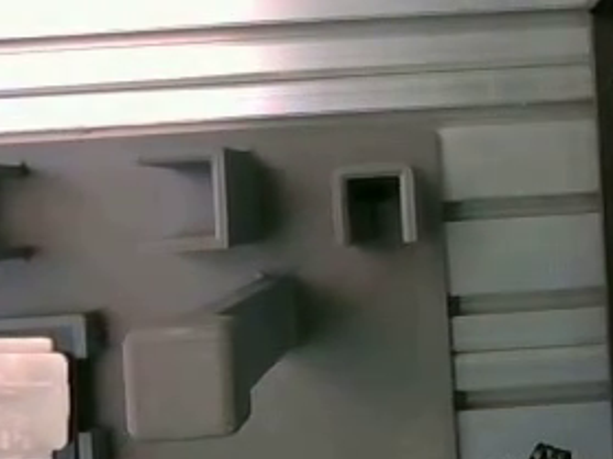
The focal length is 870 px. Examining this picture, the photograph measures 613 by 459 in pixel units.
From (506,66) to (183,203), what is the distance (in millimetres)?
146

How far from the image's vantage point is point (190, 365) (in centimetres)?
23.2

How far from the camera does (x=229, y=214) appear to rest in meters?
0.337

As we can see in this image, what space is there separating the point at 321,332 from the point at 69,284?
106mm

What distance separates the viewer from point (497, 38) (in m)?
0.357

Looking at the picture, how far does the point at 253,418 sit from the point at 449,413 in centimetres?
8.1

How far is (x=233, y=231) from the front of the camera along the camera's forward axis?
1.109 feet

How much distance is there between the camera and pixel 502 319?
1.188 ft

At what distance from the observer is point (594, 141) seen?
35.2cm

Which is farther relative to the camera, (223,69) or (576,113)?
(223,69)

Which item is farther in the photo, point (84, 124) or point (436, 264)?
point (84, 124)

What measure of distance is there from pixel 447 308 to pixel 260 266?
79 millimetres

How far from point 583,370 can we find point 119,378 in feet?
0.632

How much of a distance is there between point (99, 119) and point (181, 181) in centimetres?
4.5

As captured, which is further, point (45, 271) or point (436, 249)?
point (45, 271)

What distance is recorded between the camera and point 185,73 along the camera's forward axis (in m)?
0.378

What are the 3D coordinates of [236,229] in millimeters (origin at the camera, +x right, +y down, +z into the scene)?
(-26, 0, 341)

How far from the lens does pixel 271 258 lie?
1.218 ft

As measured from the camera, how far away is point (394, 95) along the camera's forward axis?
1.197ft

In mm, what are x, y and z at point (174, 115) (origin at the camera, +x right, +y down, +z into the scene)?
(-54, -49, 380)

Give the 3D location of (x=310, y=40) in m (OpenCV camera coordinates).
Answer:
(0.002, -0.080, 0.369)
